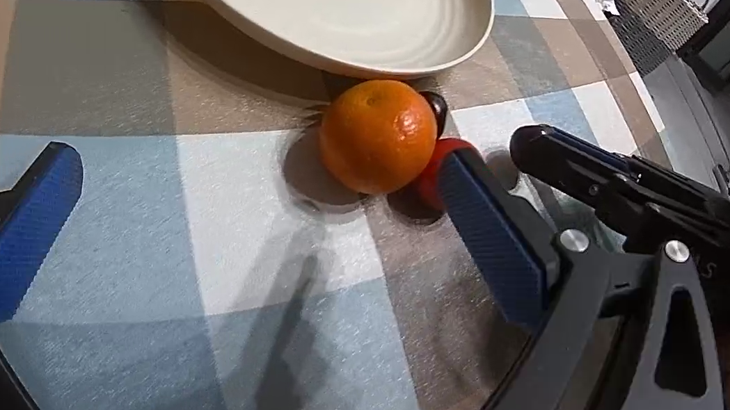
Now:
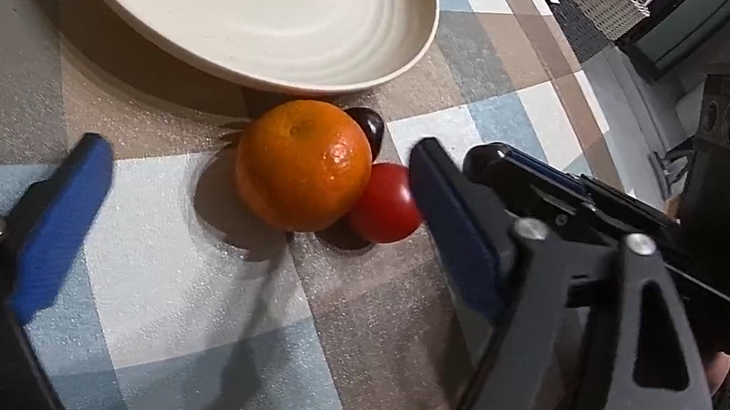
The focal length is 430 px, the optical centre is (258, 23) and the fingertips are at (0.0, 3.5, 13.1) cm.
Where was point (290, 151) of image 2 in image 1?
[366, 116]
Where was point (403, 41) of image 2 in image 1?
[464, 35]
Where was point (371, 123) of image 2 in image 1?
[436, 103]
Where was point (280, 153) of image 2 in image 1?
[358, 119]
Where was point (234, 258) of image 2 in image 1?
[317, 219]
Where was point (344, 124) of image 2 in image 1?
[412, 96]
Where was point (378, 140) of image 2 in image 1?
[442, 119]
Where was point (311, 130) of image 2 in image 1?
[384, 99]
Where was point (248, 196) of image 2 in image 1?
[330, 161]
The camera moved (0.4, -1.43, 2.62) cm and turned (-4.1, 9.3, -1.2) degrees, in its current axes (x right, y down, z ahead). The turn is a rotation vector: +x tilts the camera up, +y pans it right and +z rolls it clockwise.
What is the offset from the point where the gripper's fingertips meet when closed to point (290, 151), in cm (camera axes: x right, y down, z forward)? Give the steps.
In image 1: (366, 116)
Lens distortion: small
With the camera's turn undone = (366, 116) rotated by (4.1, -9.3, 1.2) degrees = (292, 84)
Shift in y = 84 - 151 = -67 px
Pixels from centre = 84 - 23 = 61 px
Depth = (focal length * move down - pixels from centre * move ahead) / shift = (430 * (-1.43) - 61 * 2.62) / (-67) = (-614.9 - 159.82) / (-67) = -774.72 / (-67) = 11.6 cm
Right of the camera ~ 0.9 cm
Down from the camera ~ 3.6 cm
Offset = (right, down, depth) - fingertips = (0.9, 3.6, 11.6) - (0.0, 3.5, 13.1) = (0.9, 0.1, -1.5) cm
Between the fingers? yes
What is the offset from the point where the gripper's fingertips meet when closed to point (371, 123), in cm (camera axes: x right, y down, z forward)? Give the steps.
In image 1: (436, 103)
Lens distortion: noticeable, but triangulation still works here
With the camera's turn undone = (436, 103) rotated by (4.1, -9.3, 1.2) degrees = (356, 71)
Shift in y = 71 - 123 = -52 px
Pixels from centre = 71 - 23 = 48 px
Depth = (focal length * move down - pixels from centre * move ahead) / shift = (430 * (-1.43) - 48 * 2.62) / (-52) = (-614.9 - 125.76) / (-52) = -740.66 / (-52) = 14.2 cm
Right of the camera ~ 3.9 cm
Down from the camera ~ 3.5 cm
Offset = (right, down, depth) - fingertips = (3.9, 3.5, 14.2) - (0.0, 3.5, 13.1) = (3.9, 0.0, 1.1) cm
Between the fingers? maybe
